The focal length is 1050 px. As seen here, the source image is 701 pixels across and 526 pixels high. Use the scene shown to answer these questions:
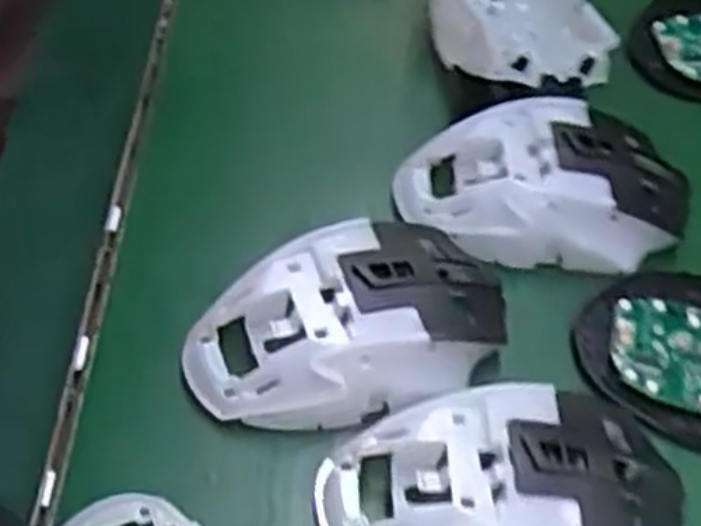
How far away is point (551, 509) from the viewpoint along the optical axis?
0.322m

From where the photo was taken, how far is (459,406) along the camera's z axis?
0.338m

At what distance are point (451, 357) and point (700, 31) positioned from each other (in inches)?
9.10

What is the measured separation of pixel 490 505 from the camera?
0.321 metres

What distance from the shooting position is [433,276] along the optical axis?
0.370m

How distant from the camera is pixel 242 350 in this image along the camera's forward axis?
36.6 centimetres

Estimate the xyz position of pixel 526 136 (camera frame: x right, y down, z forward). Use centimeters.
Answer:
(6.8, -4.9, 41.1)

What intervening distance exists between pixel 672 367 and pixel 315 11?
257mm

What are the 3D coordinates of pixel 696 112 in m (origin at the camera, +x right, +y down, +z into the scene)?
(0.156, -0.068, 0.485)

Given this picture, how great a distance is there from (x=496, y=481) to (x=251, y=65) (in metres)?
0.311

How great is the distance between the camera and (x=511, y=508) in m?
0.321

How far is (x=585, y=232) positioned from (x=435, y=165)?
6.7 cm

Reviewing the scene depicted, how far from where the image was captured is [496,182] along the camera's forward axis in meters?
0.400

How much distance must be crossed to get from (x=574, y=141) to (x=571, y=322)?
0.223ft

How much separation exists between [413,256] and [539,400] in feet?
0.223

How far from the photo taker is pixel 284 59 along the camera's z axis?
550 mm

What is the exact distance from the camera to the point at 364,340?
0.349 meters

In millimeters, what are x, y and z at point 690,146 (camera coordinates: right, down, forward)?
(156, -54, 495)

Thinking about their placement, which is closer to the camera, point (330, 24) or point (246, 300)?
point (246, 300)
